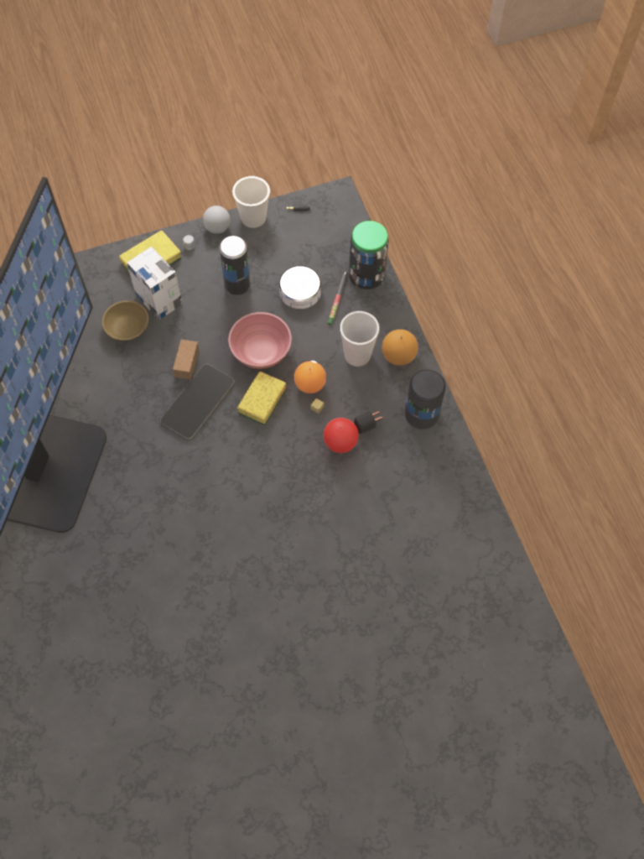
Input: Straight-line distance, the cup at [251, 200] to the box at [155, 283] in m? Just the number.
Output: 0.33
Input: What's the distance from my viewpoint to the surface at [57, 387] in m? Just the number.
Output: 1.87
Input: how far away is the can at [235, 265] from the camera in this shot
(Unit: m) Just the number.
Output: 2.01
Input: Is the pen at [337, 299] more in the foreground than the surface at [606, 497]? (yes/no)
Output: Yes
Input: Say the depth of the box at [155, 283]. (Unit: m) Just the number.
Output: 1.98
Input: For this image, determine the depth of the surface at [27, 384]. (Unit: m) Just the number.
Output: 1.73
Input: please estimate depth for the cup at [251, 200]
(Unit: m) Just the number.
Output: 2.18
